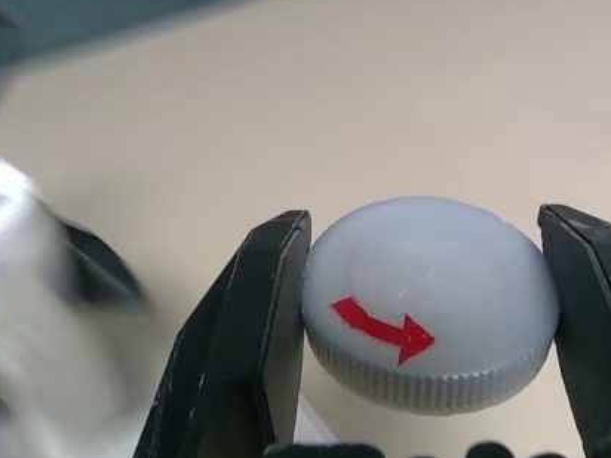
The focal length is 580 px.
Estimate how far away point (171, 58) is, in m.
0.743
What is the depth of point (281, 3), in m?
0.901
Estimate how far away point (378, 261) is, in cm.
11.9
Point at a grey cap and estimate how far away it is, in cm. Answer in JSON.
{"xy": [430, 303], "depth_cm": 11.0}
